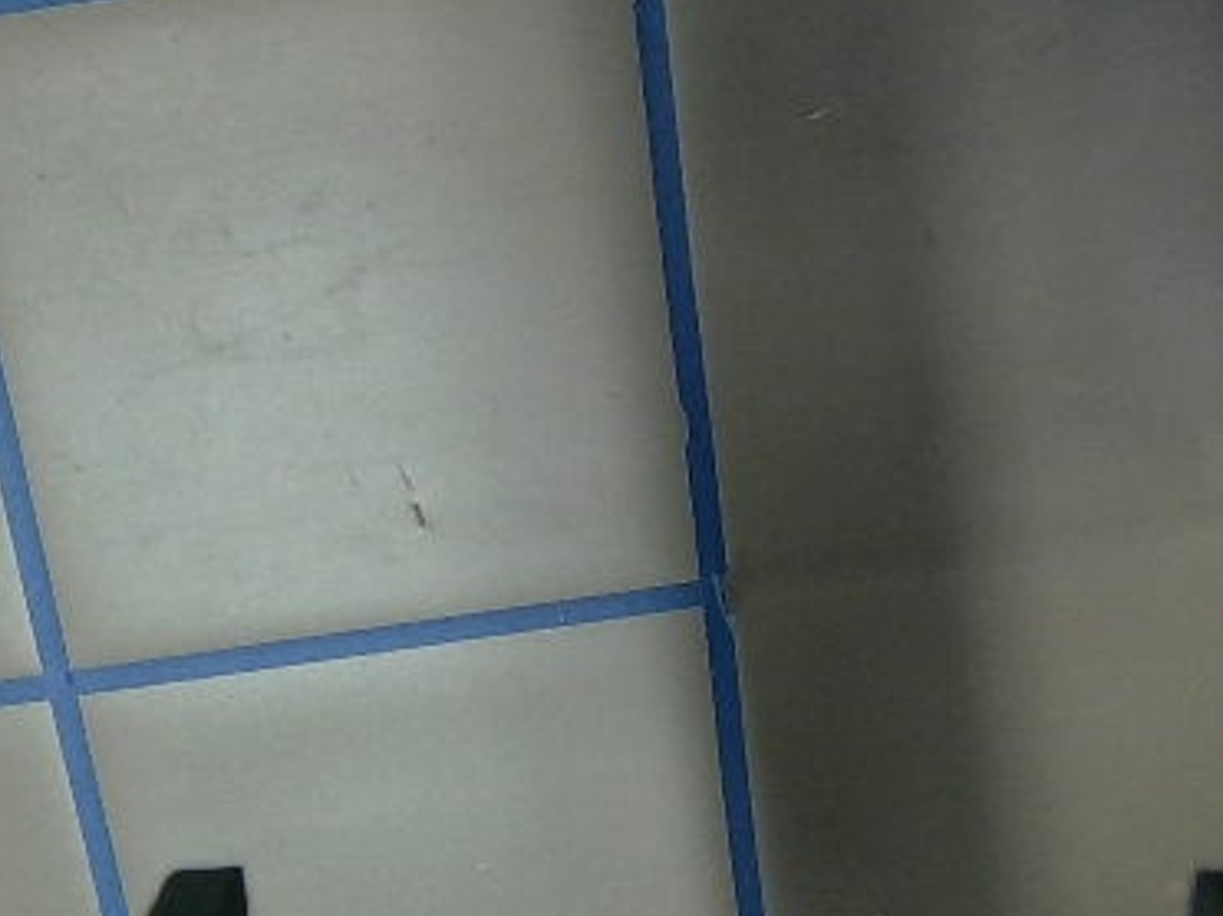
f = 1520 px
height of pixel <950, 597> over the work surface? 0.0 cm
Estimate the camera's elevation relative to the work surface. 52.2 cm
